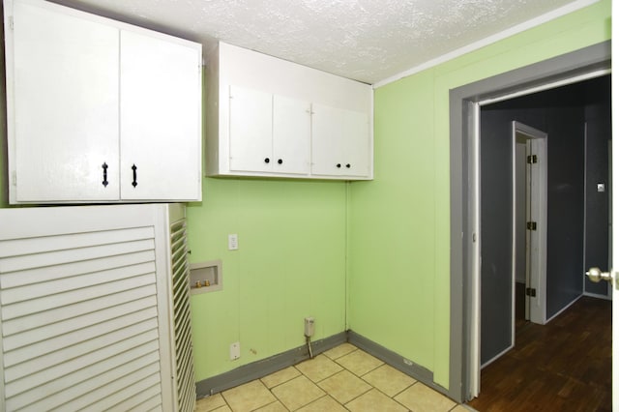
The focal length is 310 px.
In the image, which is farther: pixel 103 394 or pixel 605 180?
pixel 605 180

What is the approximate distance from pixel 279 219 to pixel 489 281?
177cm

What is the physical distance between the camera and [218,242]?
2.18 m

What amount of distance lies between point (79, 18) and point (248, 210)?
1.40 meters

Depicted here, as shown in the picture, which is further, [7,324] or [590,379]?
[590,379]

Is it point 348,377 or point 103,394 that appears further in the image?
point 348,377

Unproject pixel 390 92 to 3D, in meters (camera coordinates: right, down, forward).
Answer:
(0.64, -0.91, 2.45)

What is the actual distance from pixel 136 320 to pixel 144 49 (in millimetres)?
1337

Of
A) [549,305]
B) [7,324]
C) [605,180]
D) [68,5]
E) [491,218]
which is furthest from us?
[605,180]

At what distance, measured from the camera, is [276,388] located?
2199 millimetres

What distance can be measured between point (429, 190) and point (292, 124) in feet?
3.54

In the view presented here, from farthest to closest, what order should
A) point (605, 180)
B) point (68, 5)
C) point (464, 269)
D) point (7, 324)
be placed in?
point (605, 180) → point (464, 269) → point (68, 5) → point (7, 324)

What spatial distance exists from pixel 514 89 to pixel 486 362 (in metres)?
2.08

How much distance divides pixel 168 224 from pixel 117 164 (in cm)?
45

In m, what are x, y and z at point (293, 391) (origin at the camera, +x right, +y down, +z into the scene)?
(-0.11, 1.30, 2.16)

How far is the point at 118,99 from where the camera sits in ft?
4.99

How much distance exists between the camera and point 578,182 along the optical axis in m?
4.08

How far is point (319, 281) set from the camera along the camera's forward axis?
2.70 meters

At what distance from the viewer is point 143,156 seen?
160cm

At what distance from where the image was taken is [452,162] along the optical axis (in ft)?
6.69

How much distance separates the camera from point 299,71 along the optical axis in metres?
2.18

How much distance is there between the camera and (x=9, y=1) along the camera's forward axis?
4.22 ft

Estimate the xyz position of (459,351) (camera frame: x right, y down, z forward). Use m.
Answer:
(1.00, 0.97, 2.04)
